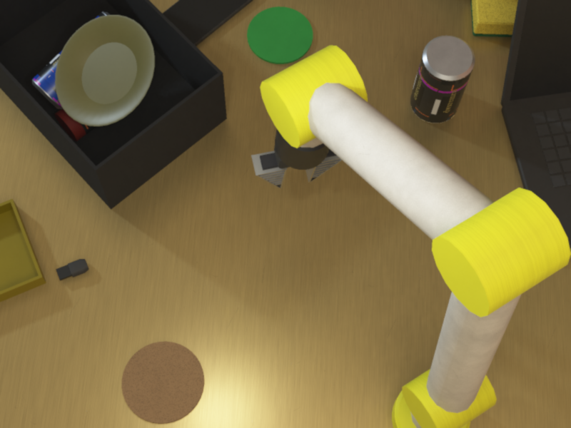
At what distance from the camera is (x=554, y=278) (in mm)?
1210

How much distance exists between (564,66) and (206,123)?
48.0 centimetres

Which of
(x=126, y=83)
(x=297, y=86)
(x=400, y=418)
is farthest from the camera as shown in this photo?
(x=126, y=83)

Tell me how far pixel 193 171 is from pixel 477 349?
559mm

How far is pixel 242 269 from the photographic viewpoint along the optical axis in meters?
1.21

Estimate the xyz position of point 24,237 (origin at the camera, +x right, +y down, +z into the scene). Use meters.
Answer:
(-0.328, 0.030, 1.194)

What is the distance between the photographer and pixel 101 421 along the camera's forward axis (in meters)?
1.13

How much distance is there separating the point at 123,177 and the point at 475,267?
636 millimetres

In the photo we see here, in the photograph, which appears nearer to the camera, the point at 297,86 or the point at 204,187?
the point at 297,86

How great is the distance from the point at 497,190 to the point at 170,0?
0.53 meters

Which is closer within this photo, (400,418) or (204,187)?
(400,418)

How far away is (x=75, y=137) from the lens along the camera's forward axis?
1.24 m

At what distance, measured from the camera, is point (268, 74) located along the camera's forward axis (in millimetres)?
1317

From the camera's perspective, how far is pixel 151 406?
1.14 m

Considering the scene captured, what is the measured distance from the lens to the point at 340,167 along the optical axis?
1.26 metres

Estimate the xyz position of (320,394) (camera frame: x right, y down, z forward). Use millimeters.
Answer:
(42, 219, 1148)

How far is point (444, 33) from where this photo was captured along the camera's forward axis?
1347 mm
